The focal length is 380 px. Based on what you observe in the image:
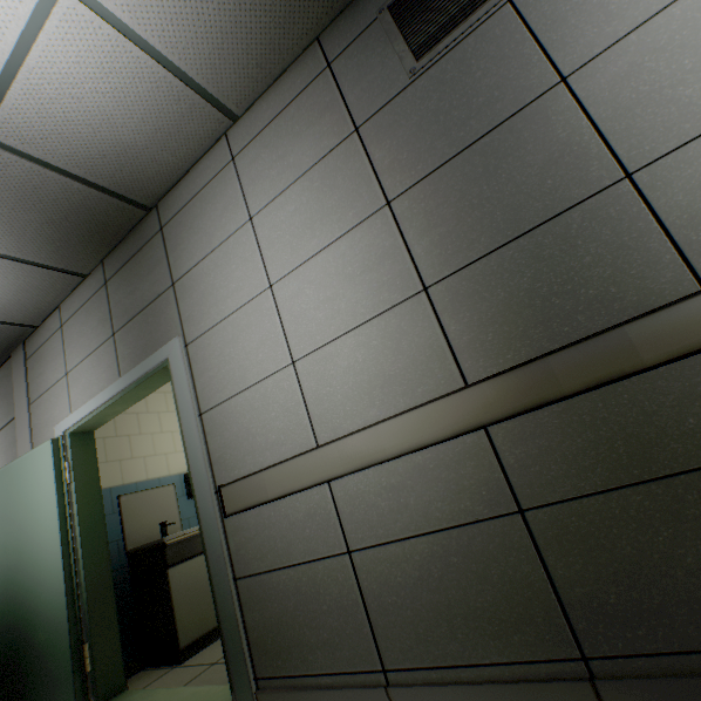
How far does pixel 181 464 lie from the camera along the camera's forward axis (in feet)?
14.3

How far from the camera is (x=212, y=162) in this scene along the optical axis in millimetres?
2589

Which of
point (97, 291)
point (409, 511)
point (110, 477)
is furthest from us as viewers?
point (110, 477)

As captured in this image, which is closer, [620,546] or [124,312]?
[620,546]

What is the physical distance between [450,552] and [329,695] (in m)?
0.94

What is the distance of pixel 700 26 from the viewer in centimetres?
128

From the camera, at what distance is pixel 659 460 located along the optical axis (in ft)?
3.97

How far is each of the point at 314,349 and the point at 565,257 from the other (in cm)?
120

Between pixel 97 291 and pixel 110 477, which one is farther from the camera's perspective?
pixel 110 477

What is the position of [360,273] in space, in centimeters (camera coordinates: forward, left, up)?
(188, -5, 38)

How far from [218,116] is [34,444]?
3.46 meters

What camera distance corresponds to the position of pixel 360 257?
1889 mm

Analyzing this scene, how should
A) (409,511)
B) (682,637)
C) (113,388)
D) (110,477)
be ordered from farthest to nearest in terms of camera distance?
(110,477), (113,388), (409,511), (682,637)

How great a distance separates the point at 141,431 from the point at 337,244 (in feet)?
11.3

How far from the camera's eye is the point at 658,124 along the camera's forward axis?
1308 mm

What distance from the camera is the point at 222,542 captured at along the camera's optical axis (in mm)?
2151

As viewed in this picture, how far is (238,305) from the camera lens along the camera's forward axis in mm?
2316

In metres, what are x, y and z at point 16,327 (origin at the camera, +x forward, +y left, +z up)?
(3.68, 3.25, 0.22)

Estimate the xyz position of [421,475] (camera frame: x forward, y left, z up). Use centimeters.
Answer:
(161, -31, -54)

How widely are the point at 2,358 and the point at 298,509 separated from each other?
13.6 feet

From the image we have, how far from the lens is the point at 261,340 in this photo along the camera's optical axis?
218 cm

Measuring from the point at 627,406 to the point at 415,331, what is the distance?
82cm

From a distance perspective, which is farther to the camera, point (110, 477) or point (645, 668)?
point (110, 477)
